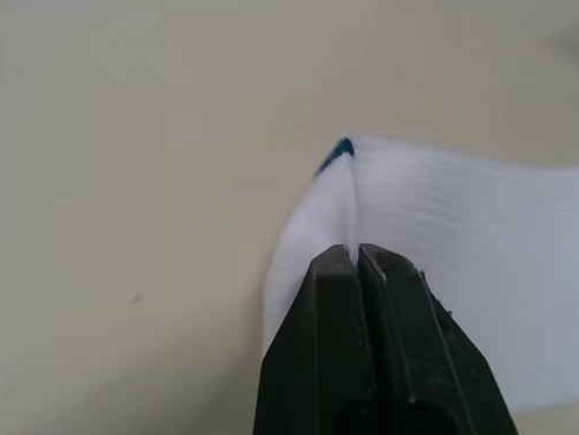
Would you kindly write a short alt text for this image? Black gripper jaws at a white cloth on a pale surface.
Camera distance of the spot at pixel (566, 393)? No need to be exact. 102 millimeters
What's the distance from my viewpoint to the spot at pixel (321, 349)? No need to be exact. 61 millimeters
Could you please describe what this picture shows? A dark gripper, seen close up, is at a piece of white fabric with a small dark blue-green mark on its edge, lying on a plain, pale surface.
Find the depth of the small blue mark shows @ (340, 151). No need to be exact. 134 millimeters
